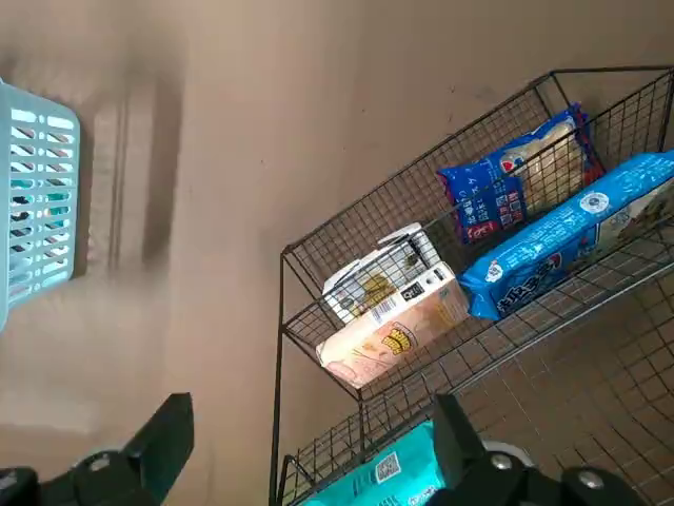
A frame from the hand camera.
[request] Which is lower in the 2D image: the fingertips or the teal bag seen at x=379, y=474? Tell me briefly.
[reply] In the 2D image, the teal bag seen at x=379, y=474 appears lower than the fingertips.
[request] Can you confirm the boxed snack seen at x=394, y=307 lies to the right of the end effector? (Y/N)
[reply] Y
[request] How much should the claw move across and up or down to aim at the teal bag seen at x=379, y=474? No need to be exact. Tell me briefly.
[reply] About 3 cm to the right and 8 cm down.
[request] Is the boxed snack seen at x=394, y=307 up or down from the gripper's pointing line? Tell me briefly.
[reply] It's down in the gripper's frame.
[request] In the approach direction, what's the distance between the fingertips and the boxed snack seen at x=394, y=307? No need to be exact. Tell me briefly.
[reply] 23 cm along the approach axis.
